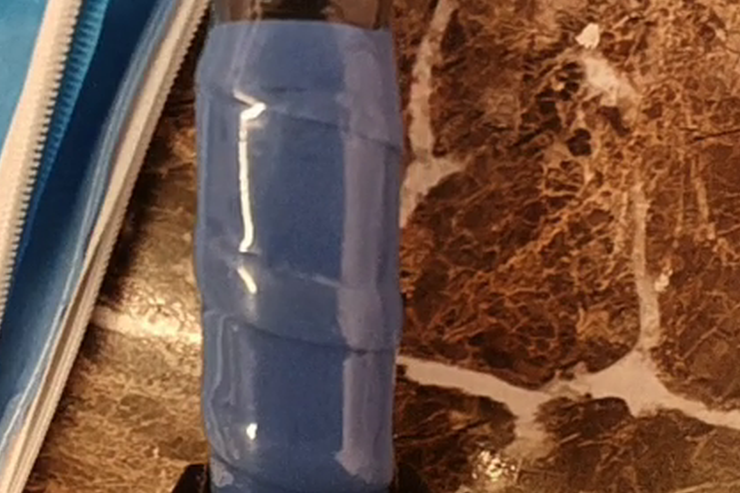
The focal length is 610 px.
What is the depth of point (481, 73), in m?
0.119
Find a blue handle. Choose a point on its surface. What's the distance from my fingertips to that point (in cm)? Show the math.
Where the fingertips would meet: at (300, 490), depth ≈ 9.4 cm
Blue handle: at (297, 96), depth ≈ 7.0 cm
Ahead = object depth - fingertip depth = 7.0 - 9.4 = -2.4 cm
Right of the fingertips ≈ 0.0 cm
Down from the fingertips ≈ -6.2 cm
Straight-line distance = √(ahead² + right² + down²) = √((-2.4)² + 0.0² + (-6.2)²) = 6.6 cm
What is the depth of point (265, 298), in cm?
7.2
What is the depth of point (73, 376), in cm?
12.9
